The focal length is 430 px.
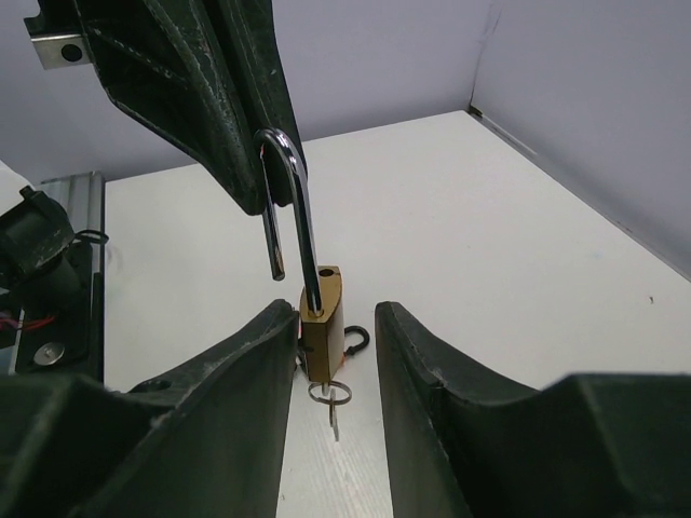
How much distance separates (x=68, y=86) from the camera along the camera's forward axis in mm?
624

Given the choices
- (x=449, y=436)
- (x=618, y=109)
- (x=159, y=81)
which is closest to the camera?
(x=449, y=436)

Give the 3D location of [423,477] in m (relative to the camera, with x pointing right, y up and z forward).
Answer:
(0.014, -0.038, 0.072)

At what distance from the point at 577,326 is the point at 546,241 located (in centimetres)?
14.7

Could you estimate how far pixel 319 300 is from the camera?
0.423 feet

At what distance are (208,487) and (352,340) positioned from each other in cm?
41.7

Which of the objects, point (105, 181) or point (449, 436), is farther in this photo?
point (105, 181)

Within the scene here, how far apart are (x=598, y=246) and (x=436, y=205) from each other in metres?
0.231

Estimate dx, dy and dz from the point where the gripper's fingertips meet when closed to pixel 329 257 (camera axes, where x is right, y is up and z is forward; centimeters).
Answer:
(-1.5, 1.6, 42.2)

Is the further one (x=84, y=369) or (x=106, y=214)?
(x=106, y=214)

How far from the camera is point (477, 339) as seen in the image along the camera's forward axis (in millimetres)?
477

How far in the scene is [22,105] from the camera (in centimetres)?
61.9

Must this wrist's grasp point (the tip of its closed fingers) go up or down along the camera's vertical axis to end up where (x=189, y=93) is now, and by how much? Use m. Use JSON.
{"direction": "up", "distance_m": 0.066}

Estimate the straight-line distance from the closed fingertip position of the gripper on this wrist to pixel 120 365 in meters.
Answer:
0.401

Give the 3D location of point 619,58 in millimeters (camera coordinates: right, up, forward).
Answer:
(386, 275, 585)

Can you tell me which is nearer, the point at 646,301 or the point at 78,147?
the point at 646,301

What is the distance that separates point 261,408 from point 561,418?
2.72 inches

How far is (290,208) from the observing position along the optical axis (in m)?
0.647

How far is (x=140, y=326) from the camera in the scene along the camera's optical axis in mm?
492

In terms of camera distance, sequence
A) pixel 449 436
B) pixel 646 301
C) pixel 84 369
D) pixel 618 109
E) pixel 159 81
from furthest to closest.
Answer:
pixel 618 109 > pixel 646 301 > pixel 84 369 > pixel 159 81 > pixel 449 436

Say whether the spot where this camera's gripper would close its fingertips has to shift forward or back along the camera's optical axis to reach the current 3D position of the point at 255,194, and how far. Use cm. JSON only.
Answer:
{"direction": "back", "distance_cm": 3.3}

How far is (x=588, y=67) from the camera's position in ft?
2.068

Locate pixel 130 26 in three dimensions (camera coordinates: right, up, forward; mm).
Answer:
(-64, 69, 126)

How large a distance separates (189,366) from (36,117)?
73.8cm

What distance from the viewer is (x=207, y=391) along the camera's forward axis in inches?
2.69

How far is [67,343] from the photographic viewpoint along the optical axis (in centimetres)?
46.4

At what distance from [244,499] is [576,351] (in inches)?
18.86
